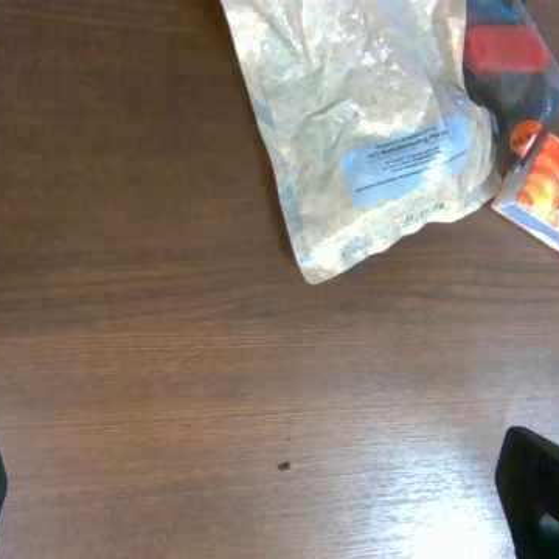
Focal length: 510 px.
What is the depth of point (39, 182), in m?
0.287
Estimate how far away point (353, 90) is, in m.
0.286
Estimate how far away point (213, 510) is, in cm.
31.8
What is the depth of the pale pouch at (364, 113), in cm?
30.8
